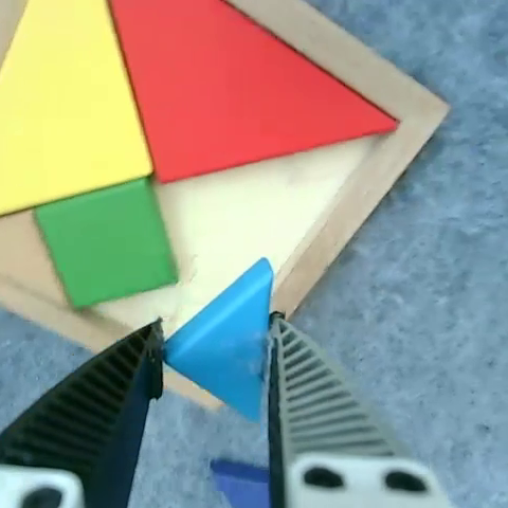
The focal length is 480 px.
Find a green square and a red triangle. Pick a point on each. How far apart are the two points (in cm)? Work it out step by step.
Green square: pixel (109, 241), depth ≈ 14.2 cm
Red triangle: pixel (235, 86), depth ≈ 12.5 cm
Difference across the image ≈ 5.4 cm
Depth difference = 14.2 - 12.5 = 1.7 cm
Straight-line distance = √(difference across the image² + depth difference²) = √(5.4² + 1.7²) = 5.7 cm
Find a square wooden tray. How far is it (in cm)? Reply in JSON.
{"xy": [261, 217], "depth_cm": 14.6}
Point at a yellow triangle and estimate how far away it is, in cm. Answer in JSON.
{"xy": [56, 118], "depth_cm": 12.9}
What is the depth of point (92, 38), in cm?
12.1
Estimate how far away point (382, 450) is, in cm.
8.0
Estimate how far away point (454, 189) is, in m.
0.145
